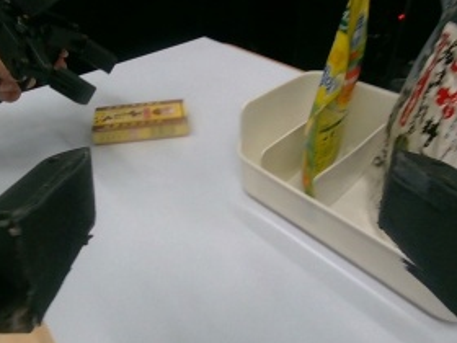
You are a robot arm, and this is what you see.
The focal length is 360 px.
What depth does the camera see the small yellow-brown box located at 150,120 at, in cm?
Approximately 45.0 centimetres.
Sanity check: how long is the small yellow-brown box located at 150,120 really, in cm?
Approximately 11.6 centimetres.
